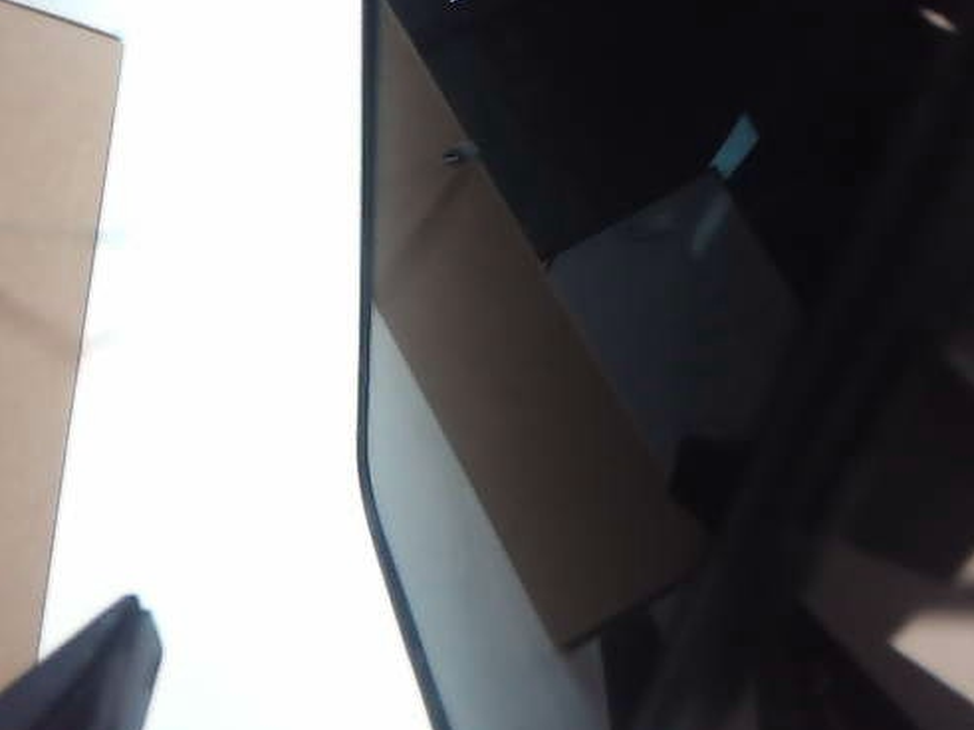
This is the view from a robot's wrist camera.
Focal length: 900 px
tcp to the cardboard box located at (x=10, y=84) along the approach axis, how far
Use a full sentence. Depth-wise, along the approach, the cardboard box located at (x=10, y=84) lies in front of the fingers by 10.6 inches.
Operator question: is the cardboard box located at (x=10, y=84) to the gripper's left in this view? yes
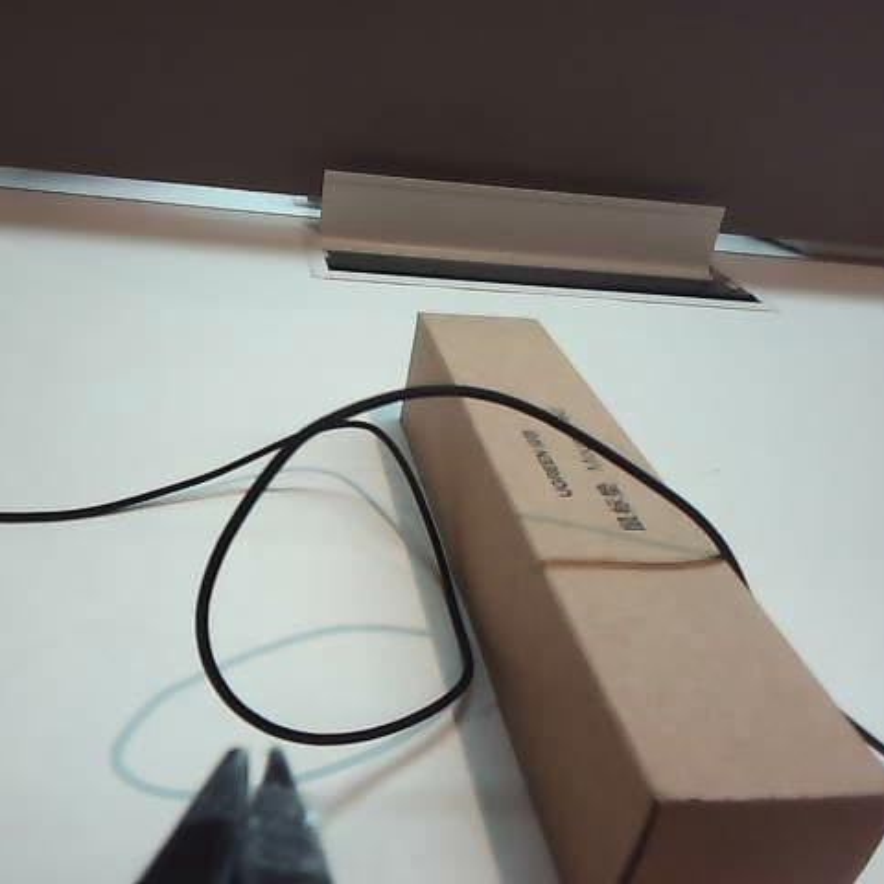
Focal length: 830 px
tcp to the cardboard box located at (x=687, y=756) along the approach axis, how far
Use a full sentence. Depth-wise, along the approach, the cardboard box located at (x=687, y=756) lies in front of the fingers by 3.1 inches.
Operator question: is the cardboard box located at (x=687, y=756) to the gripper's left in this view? no
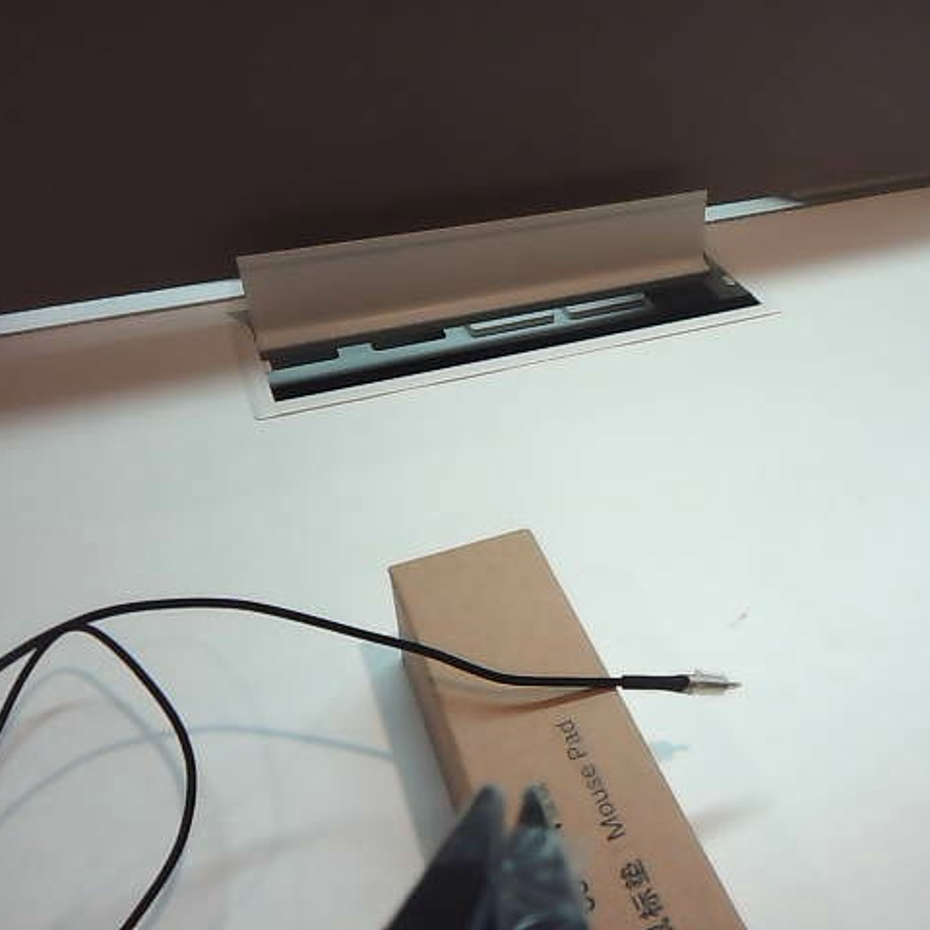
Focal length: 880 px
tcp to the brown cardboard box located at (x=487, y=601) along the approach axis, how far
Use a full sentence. Depth-wise, along the approach, the brown cardboard box located at (x=487, y=601) lies in front of the fingers by 9.1 inches.
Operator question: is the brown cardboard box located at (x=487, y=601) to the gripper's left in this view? yes
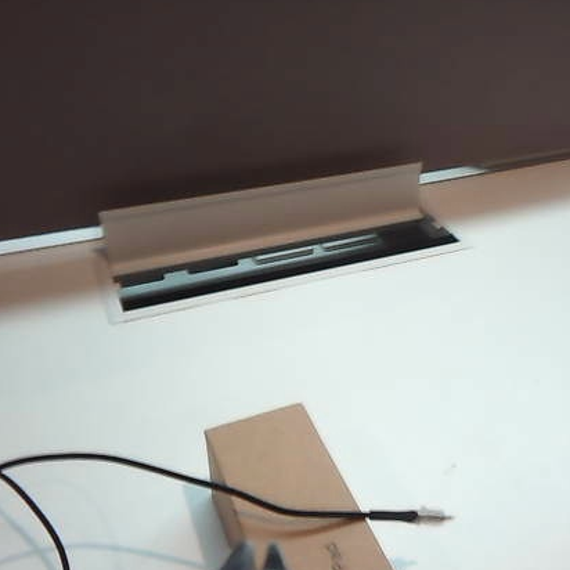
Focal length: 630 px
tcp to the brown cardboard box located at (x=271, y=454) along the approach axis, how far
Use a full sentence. Depth-wise, along the approach, the brown cardboard box located at (x=271, y=454) lies in front of the fingers by 8.8 inches.
